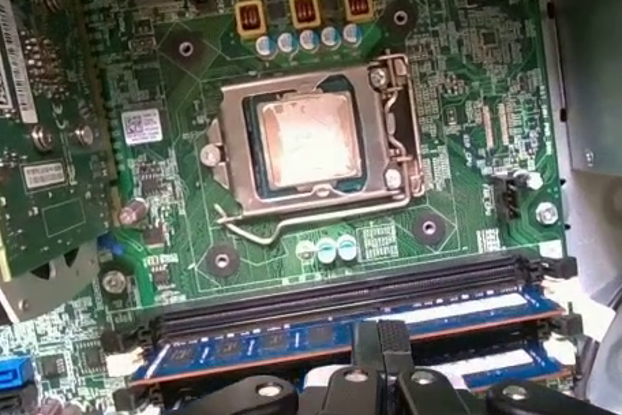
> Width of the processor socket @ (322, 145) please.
It measures about 2.0 inches.
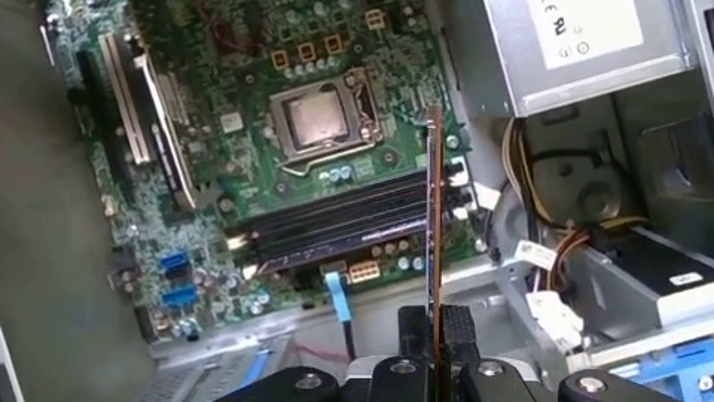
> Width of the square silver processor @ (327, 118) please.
It measures about 2.6 inches.
